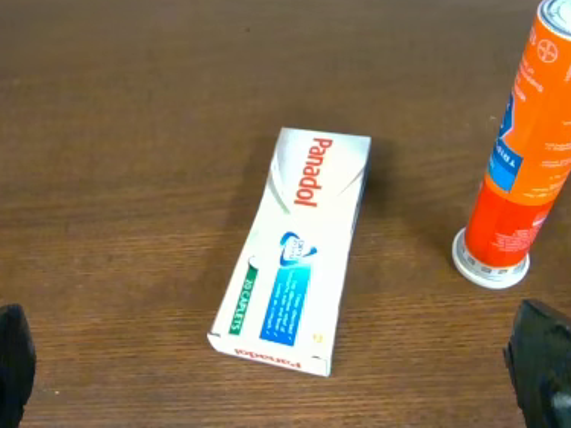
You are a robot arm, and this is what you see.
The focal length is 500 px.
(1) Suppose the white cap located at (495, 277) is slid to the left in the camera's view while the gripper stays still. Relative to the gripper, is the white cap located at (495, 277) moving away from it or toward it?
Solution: Toward it
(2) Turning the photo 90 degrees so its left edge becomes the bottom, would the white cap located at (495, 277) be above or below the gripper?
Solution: Above
